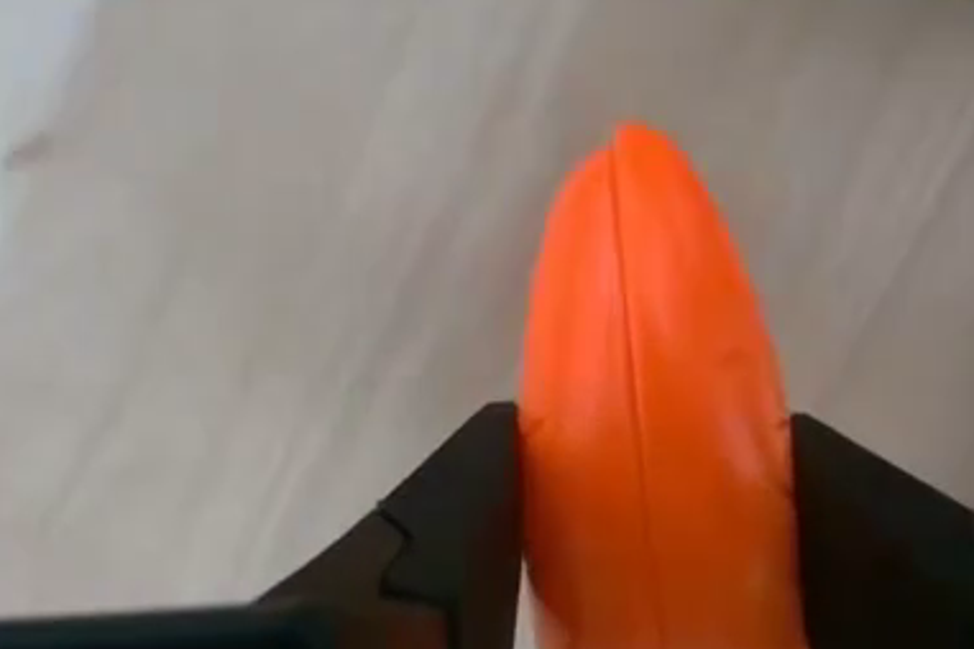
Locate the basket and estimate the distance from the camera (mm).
Not in the image
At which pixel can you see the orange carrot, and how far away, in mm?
(x=650, y=445), 92 millimetres
